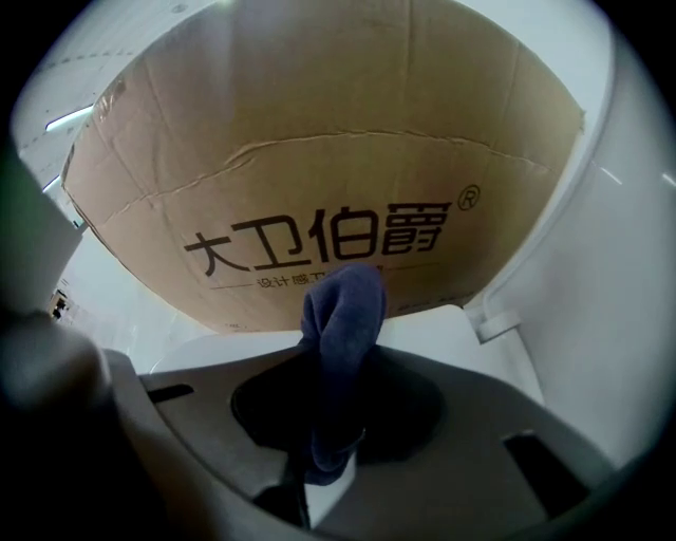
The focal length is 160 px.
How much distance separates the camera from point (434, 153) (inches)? 4.7
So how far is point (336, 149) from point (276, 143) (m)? 0.050
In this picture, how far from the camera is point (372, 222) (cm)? 17.4
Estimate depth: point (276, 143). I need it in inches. 4.2
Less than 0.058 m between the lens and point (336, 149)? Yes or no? no
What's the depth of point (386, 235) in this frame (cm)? 18.8
